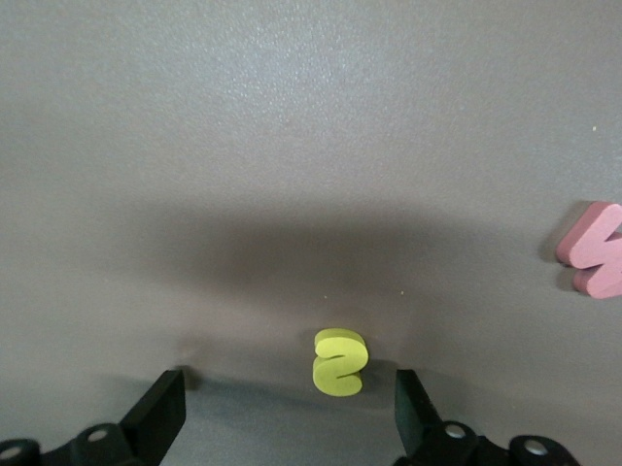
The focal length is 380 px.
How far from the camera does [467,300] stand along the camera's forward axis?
5.64 inches

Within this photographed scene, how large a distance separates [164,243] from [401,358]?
101 millimetres

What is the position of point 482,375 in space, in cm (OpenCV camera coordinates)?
(6.7, 5.5, 15.0)

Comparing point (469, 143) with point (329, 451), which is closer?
point (469, 143)

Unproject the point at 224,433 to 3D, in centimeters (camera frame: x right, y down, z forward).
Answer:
(-3.7, 8.1, 15.5)

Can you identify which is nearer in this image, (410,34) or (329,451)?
(410,34)

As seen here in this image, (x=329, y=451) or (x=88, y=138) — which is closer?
(x=88, y=138)

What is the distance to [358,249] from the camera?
0.455 ft

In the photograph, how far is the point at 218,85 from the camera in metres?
0.127

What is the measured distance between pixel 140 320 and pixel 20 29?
107 millimetres

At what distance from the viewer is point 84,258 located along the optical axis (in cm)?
13.9

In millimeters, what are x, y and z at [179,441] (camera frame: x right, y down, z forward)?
(-56, 85, 156)

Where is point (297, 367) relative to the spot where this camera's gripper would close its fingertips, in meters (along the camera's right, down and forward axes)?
(0.004, -0.011, -0.016)

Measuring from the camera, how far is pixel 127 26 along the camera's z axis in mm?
123

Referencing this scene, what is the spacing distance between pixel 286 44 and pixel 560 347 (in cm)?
15.3

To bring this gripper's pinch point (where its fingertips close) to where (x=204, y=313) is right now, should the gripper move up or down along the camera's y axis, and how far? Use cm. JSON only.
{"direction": "up", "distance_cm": 3.3}

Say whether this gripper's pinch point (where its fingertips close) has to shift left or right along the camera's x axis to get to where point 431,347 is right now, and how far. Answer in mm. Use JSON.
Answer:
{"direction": "right", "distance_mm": 57}

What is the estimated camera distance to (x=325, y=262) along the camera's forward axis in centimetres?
14.0

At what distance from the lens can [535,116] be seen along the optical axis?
12.9 cm

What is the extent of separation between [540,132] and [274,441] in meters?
0.157

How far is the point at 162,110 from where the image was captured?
128 mm

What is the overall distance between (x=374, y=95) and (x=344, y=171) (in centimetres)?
2.7

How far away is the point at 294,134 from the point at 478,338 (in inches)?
4.12

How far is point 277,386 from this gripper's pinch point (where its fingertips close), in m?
0.015

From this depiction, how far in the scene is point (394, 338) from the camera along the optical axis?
0.480 ft
